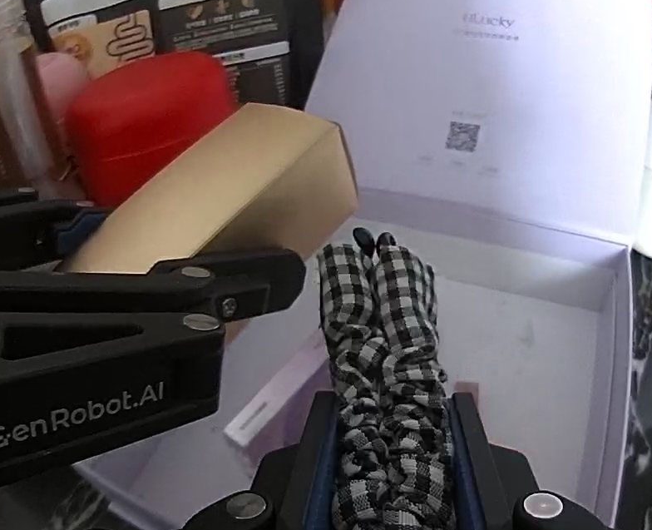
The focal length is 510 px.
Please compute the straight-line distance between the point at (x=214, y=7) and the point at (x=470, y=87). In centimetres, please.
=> Approximately 18.1 centimetres
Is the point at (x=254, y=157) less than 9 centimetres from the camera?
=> Nope
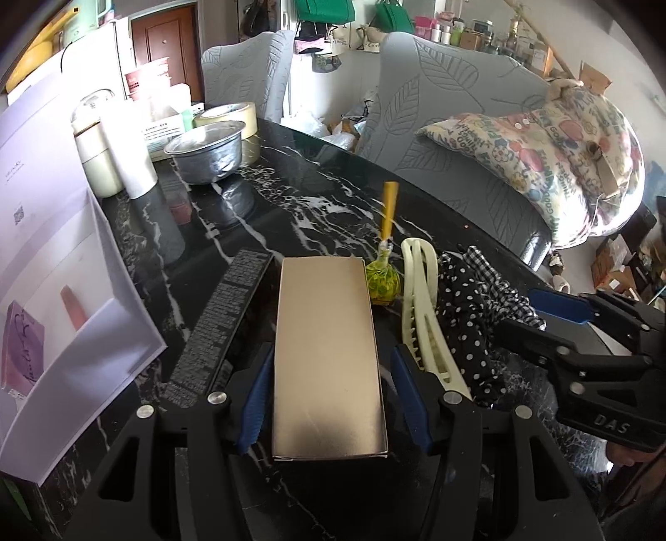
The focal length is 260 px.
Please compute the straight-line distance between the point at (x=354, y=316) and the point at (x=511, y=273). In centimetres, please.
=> Approximately 17.8 centimetres
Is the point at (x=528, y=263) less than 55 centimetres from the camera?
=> Yep
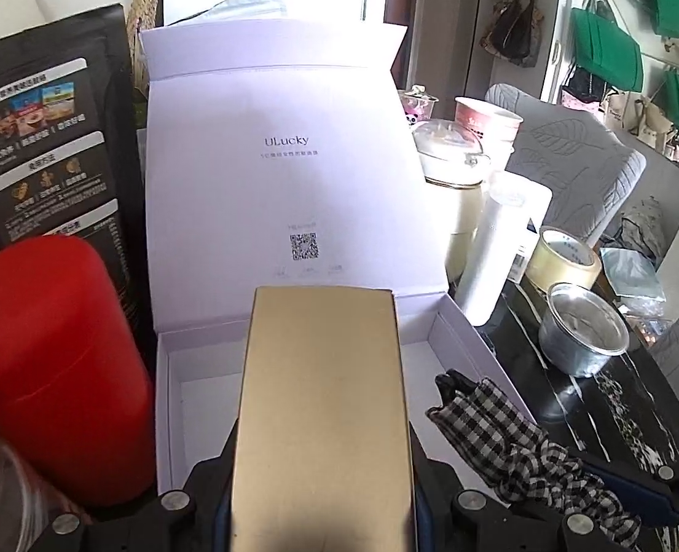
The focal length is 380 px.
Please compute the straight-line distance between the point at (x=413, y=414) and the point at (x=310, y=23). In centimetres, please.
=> Approximately 32.7 centimetres
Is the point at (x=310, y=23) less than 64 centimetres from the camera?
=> Yep
